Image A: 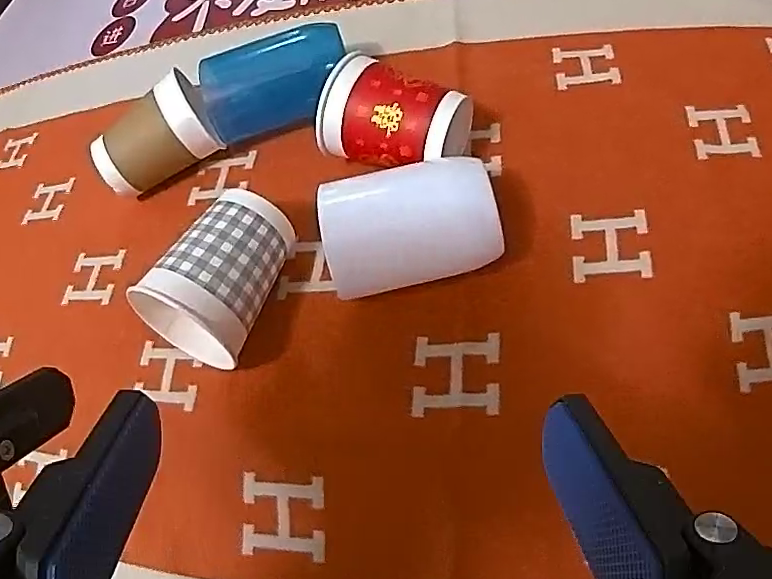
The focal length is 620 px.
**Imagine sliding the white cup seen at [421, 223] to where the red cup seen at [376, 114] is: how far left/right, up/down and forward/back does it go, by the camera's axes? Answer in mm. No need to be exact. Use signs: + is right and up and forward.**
[-22, 67, 42]

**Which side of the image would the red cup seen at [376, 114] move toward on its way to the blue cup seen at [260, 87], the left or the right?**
left

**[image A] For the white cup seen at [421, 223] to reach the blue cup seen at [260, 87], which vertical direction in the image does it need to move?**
up

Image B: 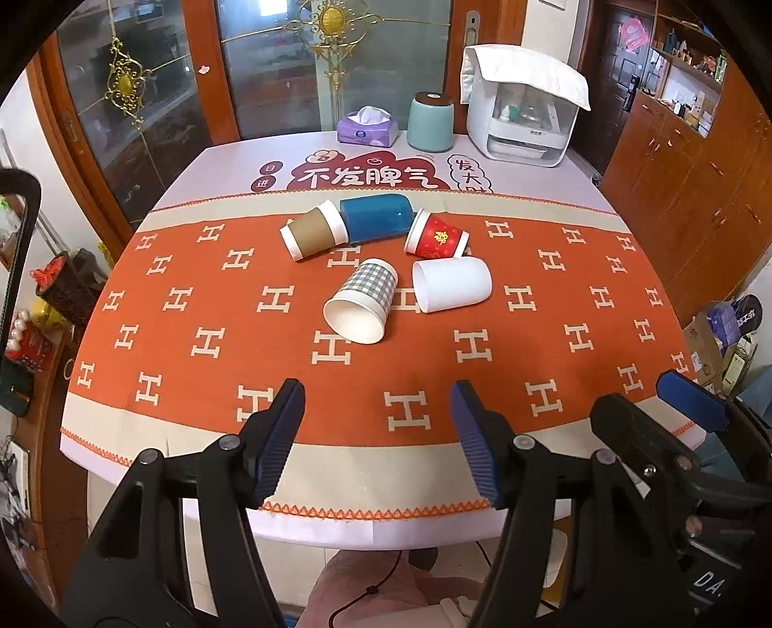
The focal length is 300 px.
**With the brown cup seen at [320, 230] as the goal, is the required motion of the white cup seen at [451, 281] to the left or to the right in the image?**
left

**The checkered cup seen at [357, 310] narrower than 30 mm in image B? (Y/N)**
N

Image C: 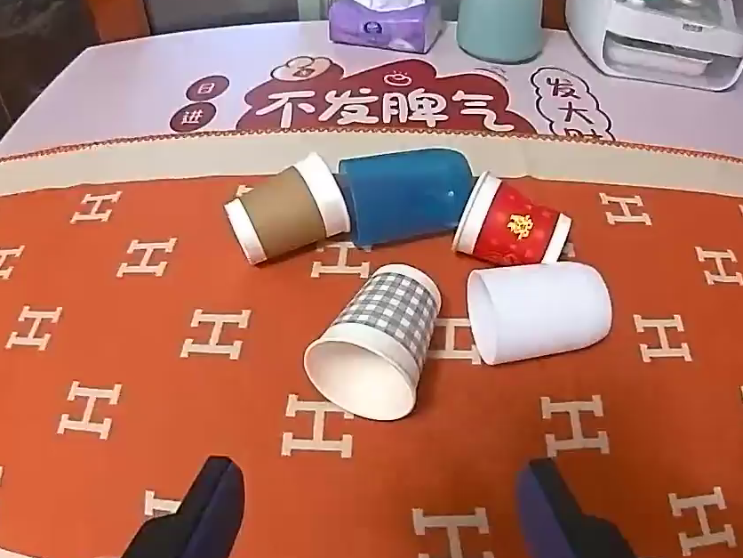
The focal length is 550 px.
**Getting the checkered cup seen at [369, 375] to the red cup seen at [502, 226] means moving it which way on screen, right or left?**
right

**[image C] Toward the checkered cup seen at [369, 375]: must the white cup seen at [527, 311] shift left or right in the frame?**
left

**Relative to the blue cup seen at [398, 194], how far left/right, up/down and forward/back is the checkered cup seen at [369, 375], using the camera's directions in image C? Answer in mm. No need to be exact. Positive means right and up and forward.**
[-22, -142, -82]

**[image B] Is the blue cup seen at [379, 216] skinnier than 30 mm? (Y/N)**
N

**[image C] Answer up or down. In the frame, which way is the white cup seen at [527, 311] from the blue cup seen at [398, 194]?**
down

